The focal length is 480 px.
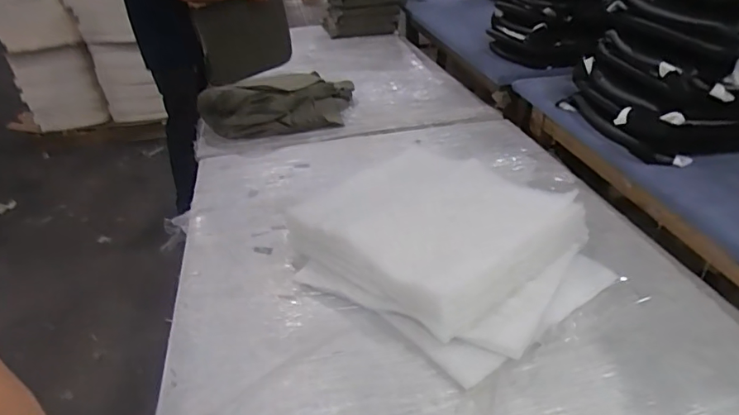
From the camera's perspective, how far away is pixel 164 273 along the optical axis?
2.203 metres

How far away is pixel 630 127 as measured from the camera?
1332 mm

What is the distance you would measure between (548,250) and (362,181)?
547 mm

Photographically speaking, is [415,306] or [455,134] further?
[455,134]

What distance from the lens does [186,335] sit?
3.399 feet

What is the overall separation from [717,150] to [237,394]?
137.9cm

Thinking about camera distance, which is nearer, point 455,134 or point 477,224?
point 477,224

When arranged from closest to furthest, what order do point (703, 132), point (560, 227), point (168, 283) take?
point (560, 227)
point (703, 132)
point (168, 283)

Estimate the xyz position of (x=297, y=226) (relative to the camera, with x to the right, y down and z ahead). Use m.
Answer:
(-0.181, 0.049, 1.213)

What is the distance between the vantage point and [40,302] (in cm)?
212.4

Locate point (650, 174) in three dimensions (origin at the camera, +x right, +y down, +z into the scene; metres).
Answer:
(0.746, -0.089, 1.285)

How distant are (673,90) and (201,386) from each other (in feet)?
4.210

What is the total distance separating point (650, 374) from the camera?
2.989ft

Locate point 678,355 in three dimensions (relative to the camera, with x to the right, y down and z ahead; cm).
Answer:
(60.1, 28.9, 94.4)

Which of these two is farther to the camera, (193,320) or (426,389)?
(193,320)

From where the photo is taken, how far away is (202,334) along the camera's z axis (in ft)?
3.401

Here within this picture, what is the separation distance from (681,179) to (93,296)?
225.1 centimetres

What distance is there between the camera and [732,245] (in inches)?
43.19

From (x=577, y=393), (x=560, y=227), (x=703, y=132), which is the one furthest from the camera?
(x=703, y=132)

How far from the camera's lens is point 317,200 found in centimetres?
127.8

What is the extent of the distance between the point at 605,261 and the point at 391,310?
0.556m

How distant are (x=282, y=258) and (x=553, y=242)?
65.3cm

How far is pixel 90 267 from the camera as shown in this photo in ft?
7.439
